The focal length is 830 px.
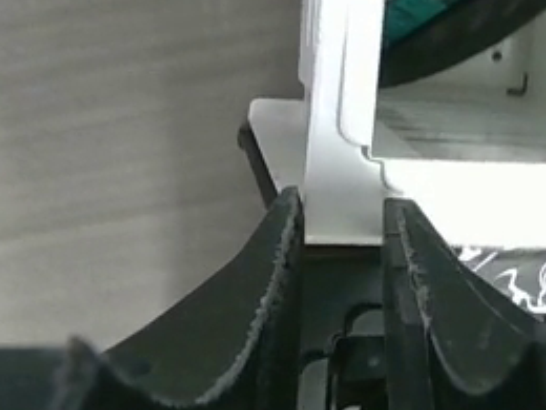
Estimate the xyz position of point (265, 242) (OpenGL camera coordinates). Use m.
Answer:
(-0.001, -0.005, -0.123)

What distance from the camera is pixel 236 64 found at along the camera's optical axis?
0.270 metres

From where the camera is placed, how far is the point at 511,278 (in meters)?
0.159

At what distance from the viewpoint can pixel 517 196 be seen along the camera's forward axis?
6.09 inches

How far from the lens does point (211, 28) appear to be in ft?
0.874

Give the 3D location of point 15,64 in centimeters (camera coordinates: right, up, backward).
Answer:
(-7.9, 4.4, -26.4)

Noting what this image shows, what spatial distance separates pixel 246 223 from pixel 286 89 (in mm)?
48

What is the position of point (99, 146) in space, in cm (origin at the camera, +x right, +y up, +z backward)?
(-5.5, 1.9, -27.3)

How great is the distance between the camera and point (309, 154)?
149mm

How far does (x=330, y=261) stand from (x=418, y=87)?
0.123 metres

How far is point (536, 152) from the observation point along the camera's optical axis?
17.2cm

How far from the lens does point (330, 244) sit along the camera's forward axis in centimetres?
15.3

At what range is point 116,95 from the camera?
26.9 centimetres

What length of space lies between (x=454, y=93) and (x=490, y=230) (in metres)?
0.116

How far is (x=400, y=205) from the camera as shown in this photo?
142mm

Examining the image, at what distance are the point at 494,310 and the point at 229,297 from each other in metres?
0.031
